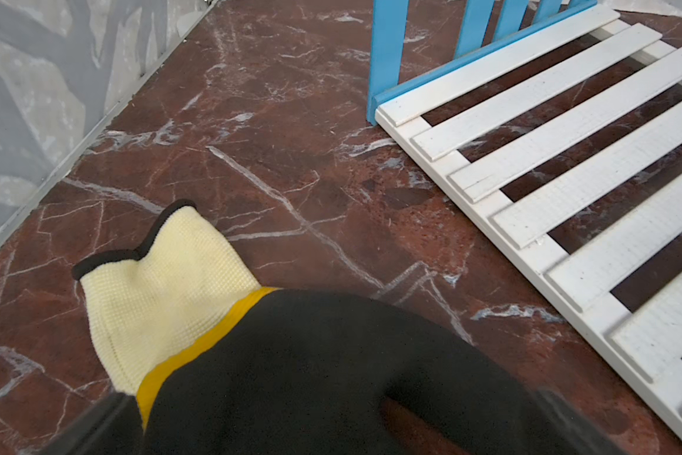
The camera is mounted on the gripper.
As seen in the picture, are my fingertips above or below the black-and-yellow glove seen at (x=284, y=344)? below
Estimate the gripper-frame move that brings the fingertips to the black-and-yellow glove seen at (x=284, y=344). 1.7 cm to the left, 3.5 cm down and 5.2 cm forward
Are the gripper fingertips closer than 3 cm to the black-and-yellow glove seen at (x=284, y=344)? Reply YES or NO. NO
